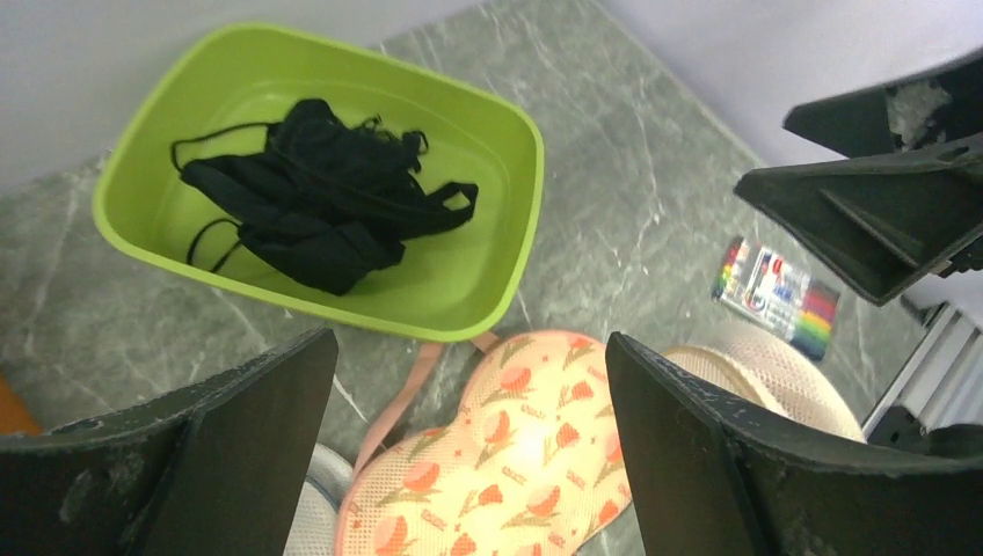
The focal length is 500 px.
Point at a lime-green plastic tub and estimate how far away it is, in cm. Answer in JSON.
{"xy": [257, 66], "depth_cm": 51.9}
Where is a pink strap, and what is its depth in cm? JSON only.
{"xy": [428, 356], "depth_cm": 47.4}
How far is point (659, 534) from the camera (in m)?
0.10
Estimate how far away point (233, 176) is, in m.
0.47
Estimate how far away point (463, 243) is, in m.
0.53
